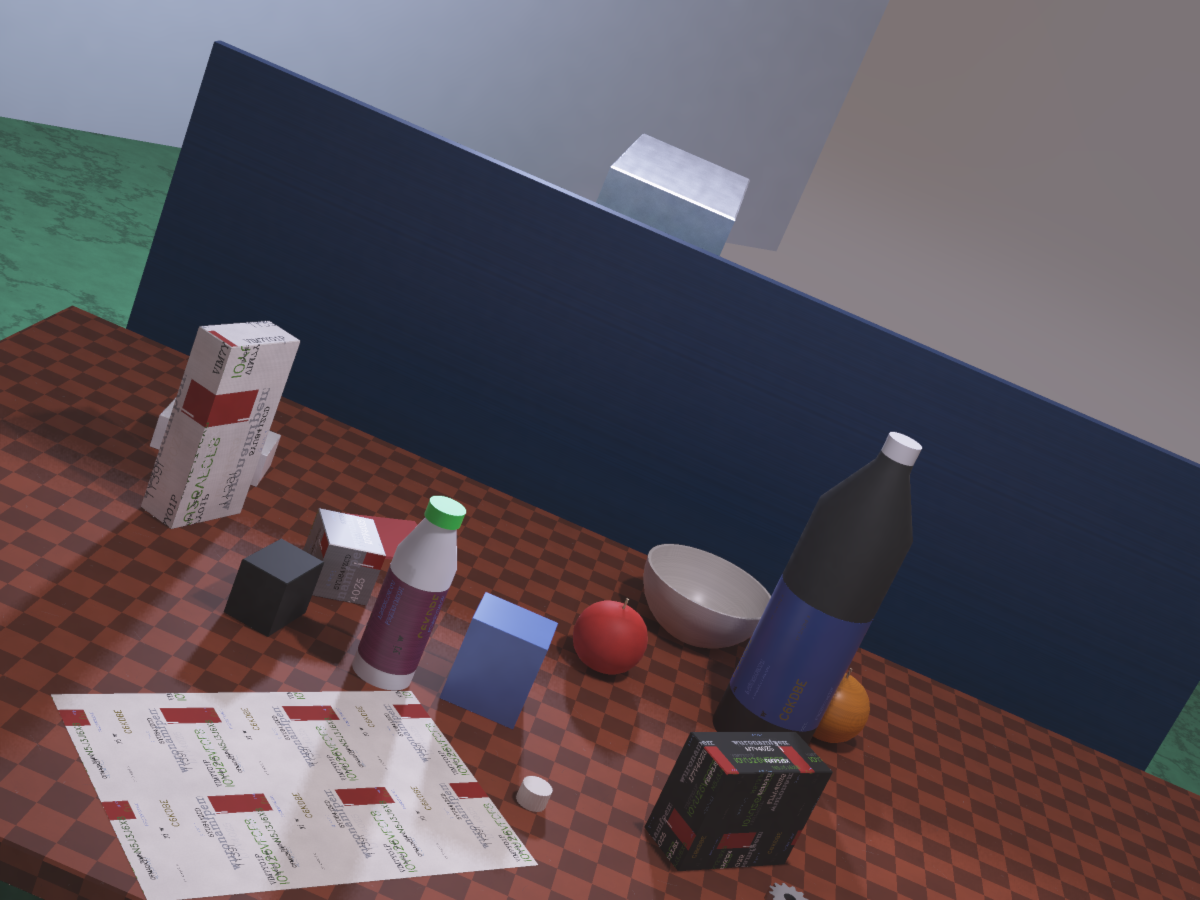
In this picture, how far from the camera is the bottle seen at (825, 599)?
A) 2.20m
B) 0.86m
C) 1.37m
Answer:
C) 1.37m
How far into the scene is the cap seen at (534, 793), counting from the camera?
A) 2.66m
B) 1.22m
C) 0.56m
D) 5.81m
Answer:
B) 1.22m
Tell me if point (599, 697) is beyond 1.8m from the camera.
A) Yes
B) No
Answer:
B) No
